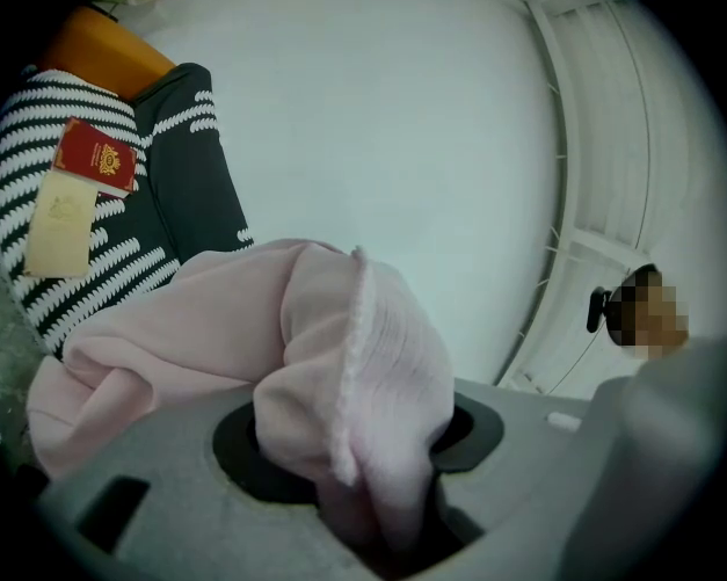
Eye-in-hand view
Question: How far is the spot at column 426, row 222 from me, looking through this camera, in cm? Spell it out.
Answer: eighty centimetres

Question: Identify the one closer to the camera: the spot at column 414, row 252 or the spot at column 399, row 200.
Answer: the spot at column 399, row 200

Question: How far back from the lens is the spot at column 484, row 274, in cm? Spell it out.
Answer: one hundred eight centimetres

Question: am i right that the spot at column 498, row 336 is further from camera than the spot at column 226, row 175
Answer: yes

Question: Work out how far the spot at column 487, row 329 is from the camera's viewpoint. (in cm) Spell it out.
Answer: one hundred forty-six centimetres

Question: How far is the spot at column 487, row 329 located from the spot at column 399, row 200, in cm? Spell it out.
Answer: one hundred fifty centimetres

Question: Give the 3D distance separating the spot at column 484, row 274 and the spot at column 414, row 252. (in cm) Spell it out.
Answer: sixty-two centimetres

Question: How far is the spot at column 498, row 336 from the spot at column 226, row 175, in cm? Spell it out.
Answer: two hundred forty-eight centimetres

